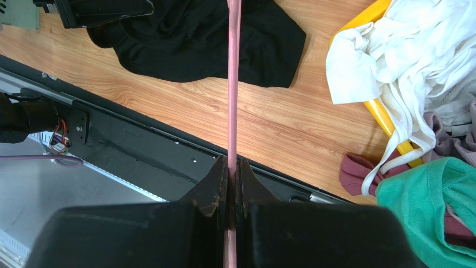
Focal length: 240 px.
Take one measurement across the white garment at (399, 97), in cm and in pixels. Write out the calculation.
Actual span ≈ 13.8 cm
Opposite edges: (332, 97), (465, 97)
Span in the image = 465 − 332 = 133 px
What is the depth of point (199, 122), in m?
0.391
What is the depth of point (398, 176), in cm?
23.2
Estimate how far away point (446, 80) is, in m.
0.225
